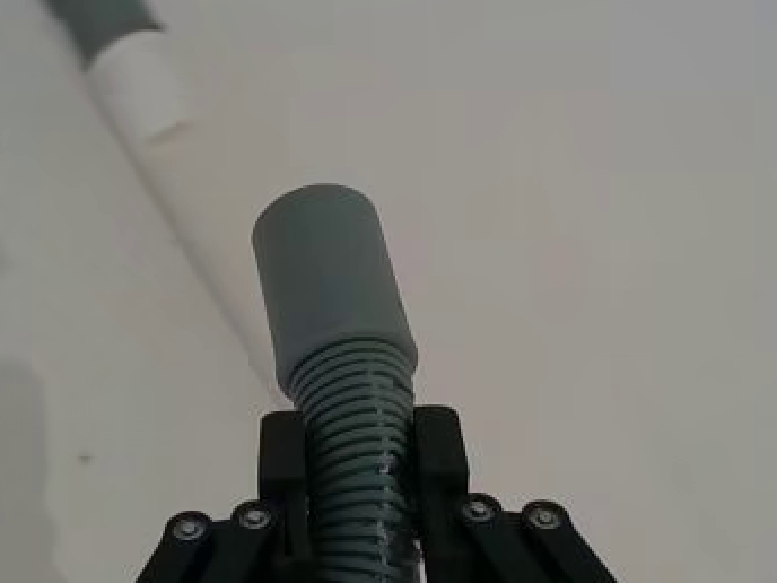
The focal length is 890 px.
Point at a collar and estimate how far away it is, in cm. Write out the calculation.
Position in the image: (321, 270)
Opposite edges: (265, 303), (391, 268)
Size in pixels = √((391 − 265)² + (303 − 268)²) = 131 px
Physical size ≈ 2.6 cm
Distance from the camera = focal length × physical size / size in pixels = 890 × 2.6 / 131 = 17.7 cm
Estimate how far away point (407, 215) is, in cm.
46.2
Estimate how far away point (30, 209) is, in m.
0.410
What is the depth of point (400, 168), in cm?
46.0
